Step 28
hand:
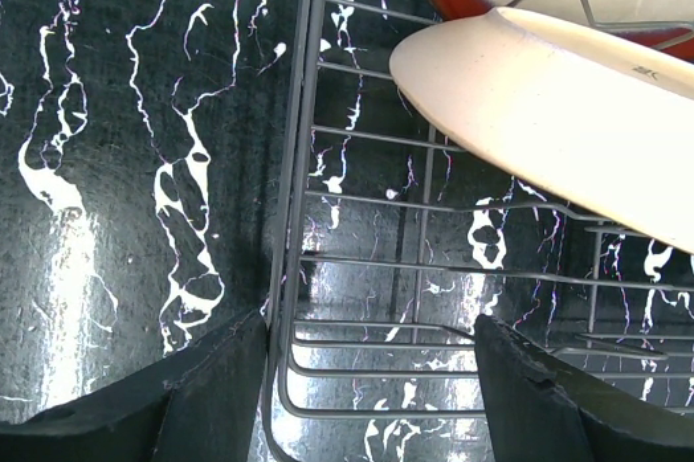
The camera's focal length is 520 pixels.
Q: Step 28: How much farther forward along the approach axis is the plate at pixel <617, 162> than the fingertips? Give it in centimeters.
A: About 1.9 centimetres along the axis.
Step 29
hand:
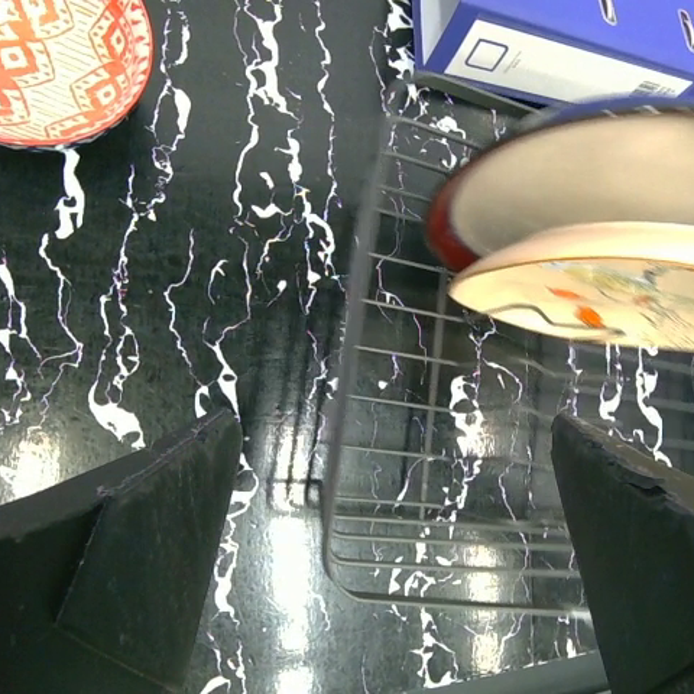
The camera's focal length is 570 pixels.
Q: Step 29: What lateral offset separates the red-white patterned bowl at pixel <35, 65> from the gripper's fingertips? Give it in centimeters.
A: 20.0 centimetres to the left, more or less.
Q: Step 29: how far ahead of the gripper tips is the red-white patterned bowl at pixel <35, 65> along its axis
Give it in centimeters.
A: Estimated 23.0 centimetres.
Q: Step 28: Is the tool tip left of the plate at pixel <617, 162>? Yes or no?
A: Yes
